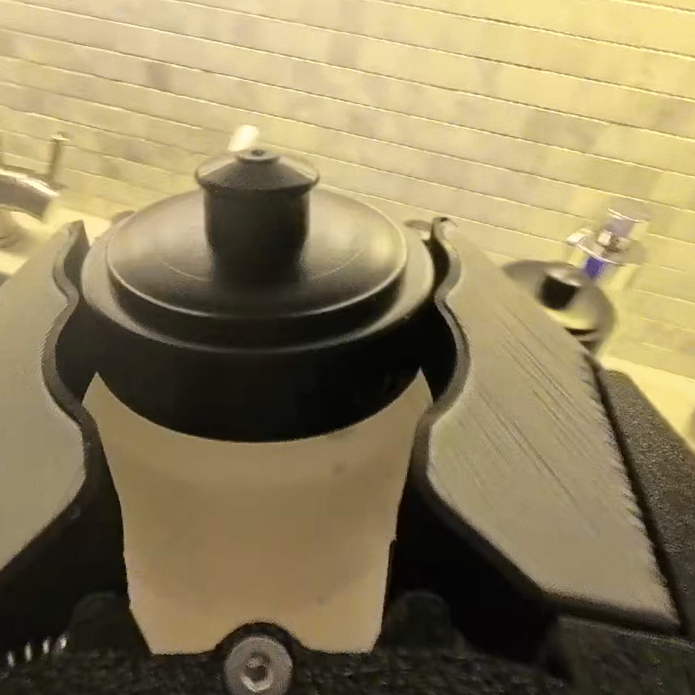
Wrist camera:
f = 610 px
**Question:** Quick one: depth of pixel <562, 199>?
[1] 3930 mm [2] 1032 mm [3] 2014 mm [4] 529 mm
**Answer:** 4

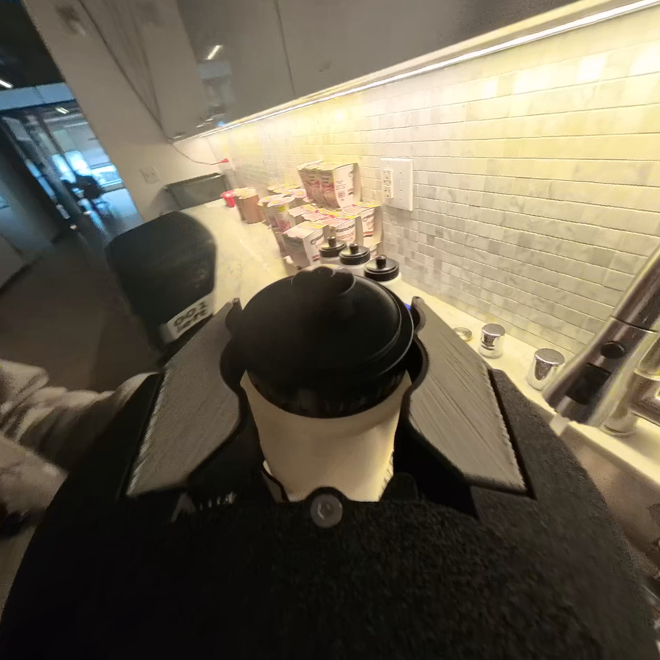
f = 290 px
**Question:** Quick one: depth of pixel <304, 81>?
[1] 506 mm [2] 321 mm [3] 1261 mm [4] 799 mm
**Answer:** 2

